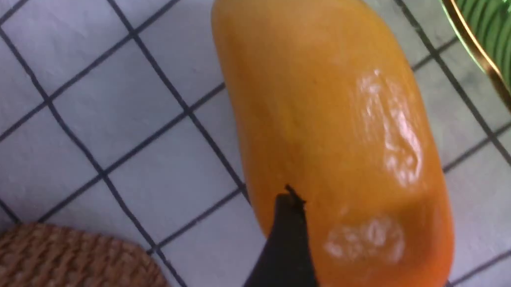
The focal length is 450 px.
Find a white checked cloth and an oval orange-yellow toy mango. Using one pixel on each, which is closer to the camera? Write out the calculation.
White checked cloth: pixel (116, 104), depth: about 20.1 cm
Oval orange-yellow toy mango: pixel (329, 118), depth: about 12.6 cm
Compare the depths: 12.6 < 20.1
Closer to the camera: oval orange-yellow toy mango
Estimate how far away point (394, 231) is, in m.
0.130
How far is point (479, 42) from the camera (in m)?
0.175
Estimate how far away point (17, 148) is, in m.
0.208
